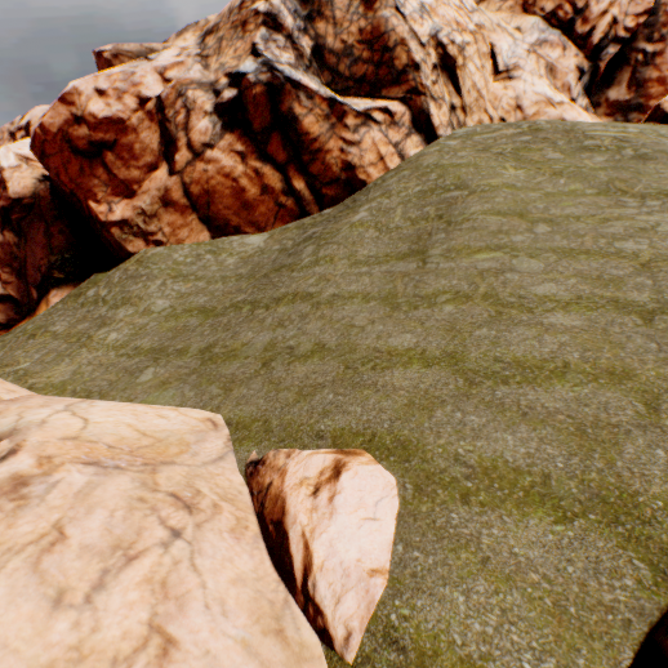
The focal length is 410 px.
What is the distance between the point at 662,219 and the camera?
1442 cm

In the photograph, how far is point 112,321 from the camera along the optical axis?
21.0 meters

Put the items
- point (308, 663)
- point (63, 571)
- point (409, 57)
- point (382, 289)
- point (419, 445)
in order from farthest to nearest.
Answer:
1. point (409, 57)
2. point (382, 289)
3. point (419, 445)
4. point (63, 571)
5. point (308, 663)

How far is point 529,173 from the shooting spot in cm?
2068

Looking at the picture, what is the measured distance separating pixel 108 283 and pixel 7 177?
1574 centimetres

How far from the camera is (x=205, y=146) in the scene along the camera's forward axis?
25.8 meters

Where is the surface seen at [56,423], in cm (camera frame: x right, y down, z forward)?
(-594, 192, 838)

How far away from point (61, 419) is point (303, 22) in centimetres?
2853

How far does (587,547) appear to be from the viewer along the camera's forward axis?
5467 mm

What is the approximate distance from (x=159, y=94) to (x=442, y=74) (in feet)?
60.5

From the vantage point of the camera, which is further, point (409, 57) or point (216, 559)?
point (409, 57)

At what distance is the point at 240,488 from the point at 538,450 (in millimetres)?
5548

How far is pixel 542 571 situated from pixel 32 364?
2190 cm

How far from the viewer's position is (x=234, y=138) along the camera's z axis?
25.9 metres

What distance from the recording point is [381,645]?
15.6 ft

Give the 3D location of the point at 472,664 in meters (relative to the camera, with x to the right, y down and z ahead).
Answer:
(1.55, 3.72, 4.44)

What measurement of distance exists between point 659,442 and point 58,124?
3370 cm

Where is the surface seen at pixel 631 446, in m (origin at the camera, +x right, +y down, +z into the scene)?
(4.65, 1.80, 6.61)

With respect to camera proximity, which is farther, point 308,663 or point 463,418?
point 463,418

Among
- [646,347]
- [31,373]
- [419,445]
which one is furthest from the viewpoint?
[31,373]

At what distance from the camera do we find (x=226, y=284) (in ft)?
69.4

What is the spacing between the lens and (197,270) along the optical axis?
23961 mm
